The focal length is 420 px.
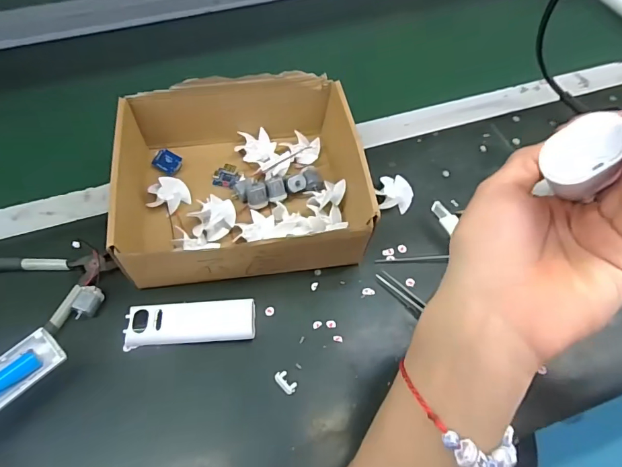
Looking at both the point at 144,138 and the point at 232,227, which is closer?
the point at 232,227

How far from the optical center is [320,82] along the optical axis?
42.3 centimetres

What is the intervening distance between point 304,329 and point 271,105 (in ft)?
0.784

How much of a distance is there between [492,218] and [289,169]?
0.843 feet

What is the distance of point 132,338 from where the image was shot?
327 millimetres

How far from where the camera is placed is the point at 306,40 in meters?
0.958

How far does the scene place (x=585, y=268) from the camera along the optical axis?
19.2 centimetres

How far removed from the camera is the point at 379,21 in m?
0.927

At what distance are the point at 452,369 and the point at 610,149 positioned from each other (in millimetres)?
113

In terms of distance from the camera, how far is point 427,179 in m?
0.448

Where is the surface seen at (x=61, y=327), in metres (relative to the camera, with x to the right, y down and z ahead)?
(-0.205, 0.077, 0.331)

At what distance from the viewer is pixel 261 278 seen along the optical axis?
0.379 m

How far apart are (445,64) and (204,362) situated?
85.0 cm

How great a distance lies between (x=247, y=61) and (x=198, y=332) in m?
0.756

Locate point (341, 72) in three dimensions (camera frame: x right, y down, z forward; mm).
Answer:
(71, -377, 1000)

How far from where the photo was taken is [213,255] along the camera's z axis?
1.078 ft

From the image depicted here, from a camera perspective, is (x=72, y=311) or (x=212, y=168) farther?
(x=212, y=168)

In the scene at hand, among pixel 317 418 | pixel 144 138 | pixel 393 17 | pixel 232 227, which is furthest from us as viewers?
pixel 393 17

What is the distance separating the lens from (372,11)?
3.013 feet

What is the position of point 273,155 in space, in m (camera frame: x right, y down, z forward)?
(-0.040, -0.081, 0.439)

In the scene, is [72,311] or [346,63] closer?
[72,311]

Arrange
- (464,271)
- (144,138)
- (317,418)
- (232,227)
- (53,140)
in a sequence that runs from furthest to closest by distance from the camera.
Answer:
(53,140)
(144,138)
(232,227)
(317,418)
(464,271)

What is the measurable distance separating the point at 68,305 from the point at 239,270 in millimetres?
143
